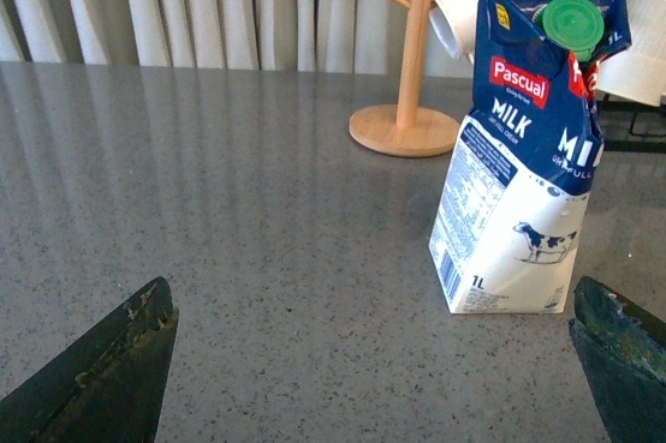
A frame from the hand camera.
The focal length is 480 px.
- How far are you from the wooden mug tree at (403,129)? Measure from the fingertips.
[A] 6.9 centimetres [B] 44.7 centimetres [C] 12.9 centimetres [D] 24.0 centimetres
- [B] 44.7 centimetres
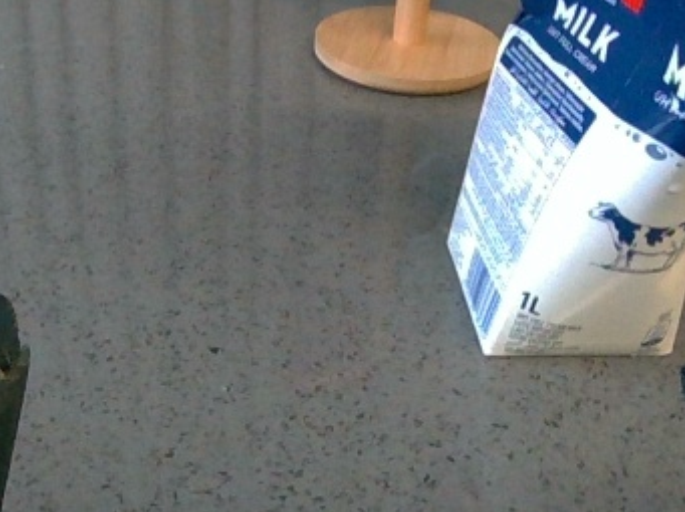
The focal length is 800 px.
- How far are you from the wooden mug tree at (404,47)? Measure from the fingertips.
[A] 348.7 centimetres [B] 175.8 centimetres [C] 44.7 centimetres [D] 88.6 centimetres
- [C] 44.7 centimetres
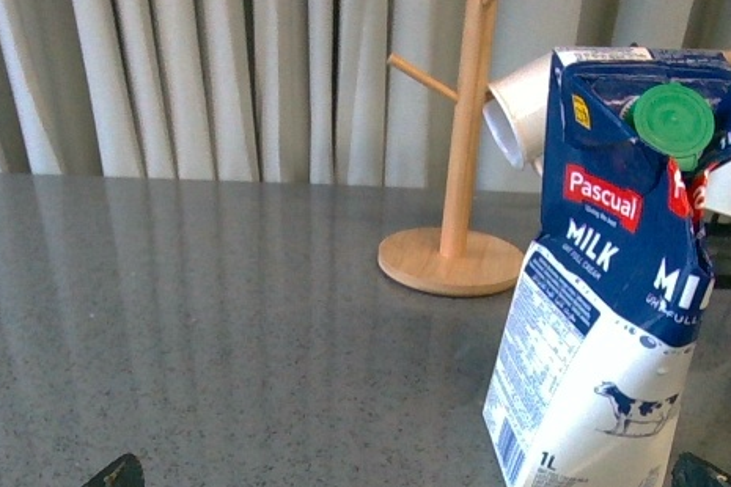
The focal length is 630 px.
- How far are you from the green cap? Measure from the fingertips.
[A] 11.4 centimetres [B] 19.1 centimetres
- [B] 19.1 centimetres
